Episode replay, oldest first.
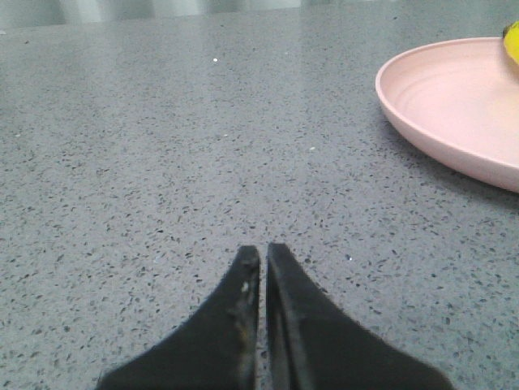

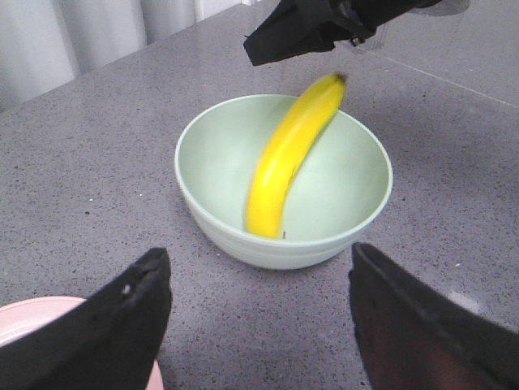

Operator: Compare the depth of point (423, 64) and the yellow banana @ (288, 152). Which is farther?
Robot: Point (423, 64)
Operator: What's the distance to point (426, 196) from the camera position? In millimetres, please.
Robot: 469 mm
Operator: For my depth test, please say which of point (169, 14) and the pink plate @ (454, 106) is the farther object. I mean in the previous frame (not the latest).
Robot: Point (169, 14)
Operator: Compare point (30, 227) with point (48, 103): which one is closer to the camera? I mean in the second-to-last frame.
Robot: Point (30, 227)
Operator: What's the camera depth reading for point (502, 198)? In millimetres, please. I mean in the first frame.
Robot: 204 mm
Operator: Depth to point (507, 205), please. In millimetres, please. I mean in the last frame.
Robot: 466 mm
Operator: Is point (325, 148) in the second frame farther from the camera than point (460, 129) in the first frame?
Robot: Yes
